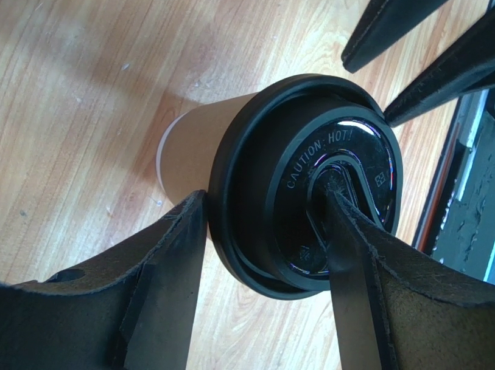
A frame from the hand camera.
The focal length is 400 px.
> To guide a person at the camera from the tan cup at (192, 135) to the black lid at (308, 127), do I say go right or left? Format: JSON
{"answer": "right"}
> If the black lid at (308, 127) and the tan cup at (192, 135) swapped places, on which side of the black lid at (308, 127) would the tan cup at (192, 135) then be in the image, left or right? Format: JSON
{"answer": "right"}
